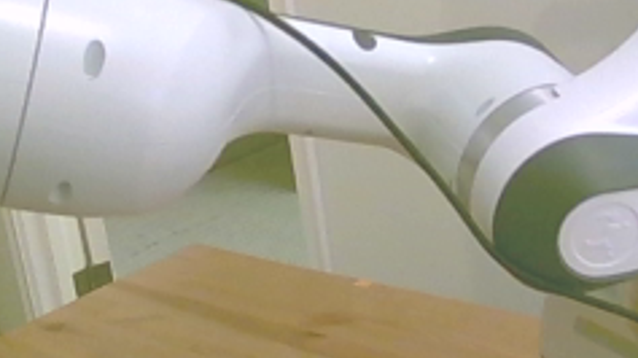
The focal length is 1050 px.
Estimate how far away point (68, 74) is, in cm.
37.8
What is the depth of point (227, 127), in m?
0.440
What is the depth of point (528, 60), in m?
0.550
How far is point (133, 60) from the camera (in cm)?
38.8
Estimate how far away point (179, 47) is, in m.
0.401
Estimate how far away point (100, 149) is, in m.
0.389
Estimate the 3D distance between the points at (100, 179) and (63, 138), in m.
0.023
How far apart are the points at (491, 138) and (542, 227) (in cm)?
5.3
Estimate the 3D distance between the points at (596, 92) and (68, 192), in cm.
24.3
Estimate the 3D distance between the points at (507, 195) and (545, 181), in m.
0.019
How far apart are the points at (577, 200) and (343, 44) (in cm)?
14.9
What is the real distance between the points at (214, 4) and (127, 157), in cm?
8.0
